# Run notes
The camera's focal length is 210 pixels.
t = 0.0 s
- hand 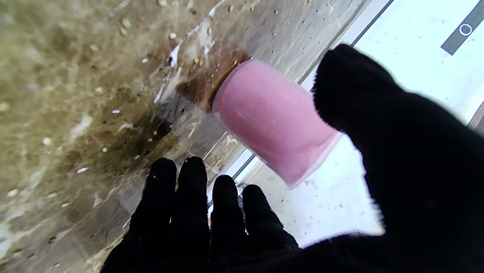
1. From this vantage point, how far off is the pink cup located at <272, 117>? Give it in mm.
About 131 millimetres
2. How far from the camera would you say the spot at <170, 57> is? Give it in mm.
About 93 millimetres
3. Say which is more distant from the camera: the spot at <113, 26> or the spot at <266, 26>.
The spot at <266, 26>
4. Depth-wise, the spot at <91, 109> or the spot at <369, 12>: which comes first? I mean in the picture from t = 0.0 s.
The spot at <91, 109>
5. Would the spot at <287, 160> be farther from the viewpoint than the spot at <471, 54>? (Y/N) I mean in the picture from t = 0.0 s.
N
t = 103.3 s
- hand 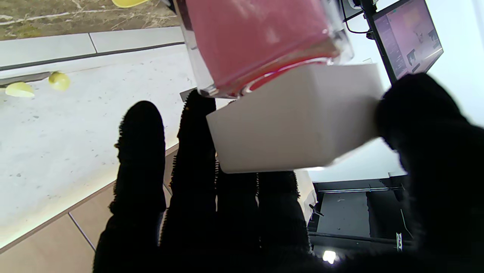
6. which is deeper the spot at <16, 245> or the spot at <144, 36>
The spot at <144, 36>
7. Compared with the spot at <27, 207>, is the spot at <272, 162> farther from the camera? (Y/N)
N
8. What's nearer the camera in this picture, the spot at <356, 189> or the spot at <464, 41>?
The spot at <464, 41>
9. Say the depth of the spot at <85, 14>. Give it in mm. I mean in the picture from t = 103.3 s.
About 417 millimetres
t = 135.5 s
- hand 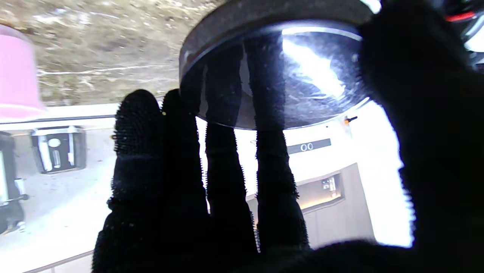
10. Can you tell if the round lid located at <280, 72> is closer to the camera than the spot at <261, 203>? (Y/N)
Y
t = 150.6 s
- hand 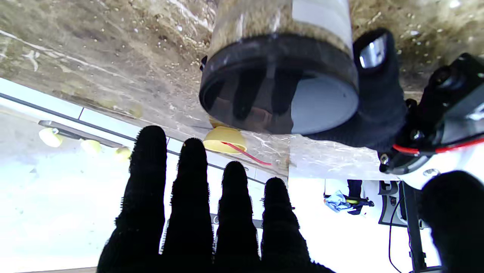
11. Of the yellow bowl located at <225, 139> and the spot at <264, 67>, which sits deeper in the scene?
The yellow bowl located at <225, 139>
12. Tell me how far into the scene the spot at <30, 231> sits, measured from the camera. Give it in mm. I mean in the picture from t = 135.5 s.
About 463 millimetres
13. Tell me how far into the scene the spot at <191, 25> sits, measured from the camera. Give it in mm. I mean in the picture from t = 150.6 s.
About 188 millimetres
